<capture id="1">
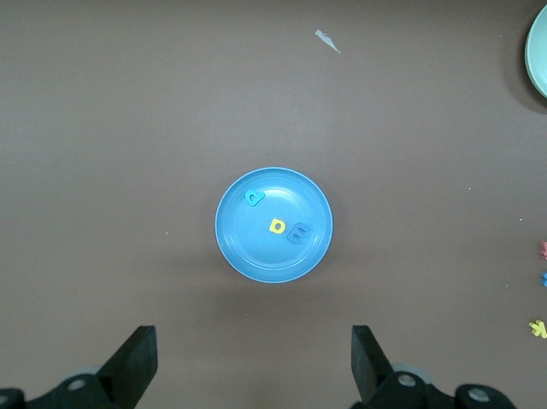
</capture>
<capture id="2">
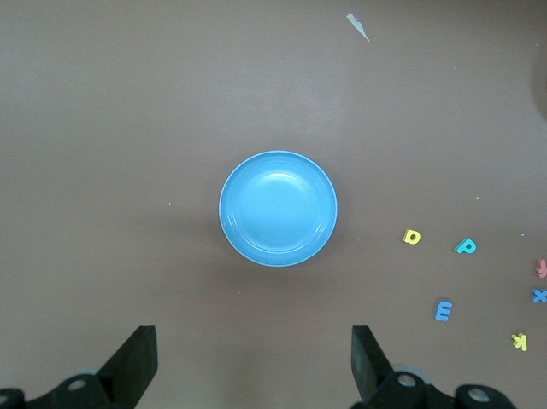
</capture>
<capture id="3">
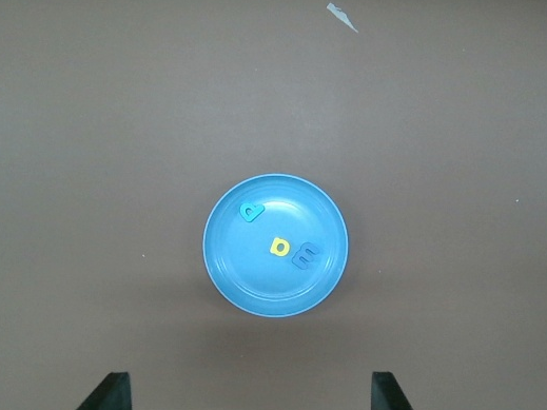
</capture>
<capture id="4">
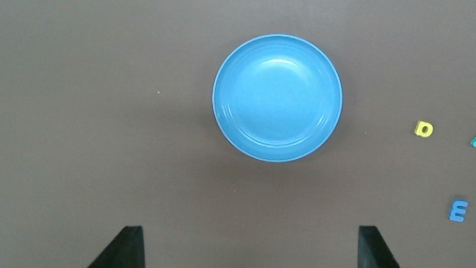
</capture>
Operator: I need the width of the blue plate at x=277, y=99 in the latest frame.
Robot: It's about 198 mm across.
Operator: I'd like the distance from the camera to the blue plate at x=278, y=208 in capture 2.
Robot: It's roughly 570 mm from the lens.
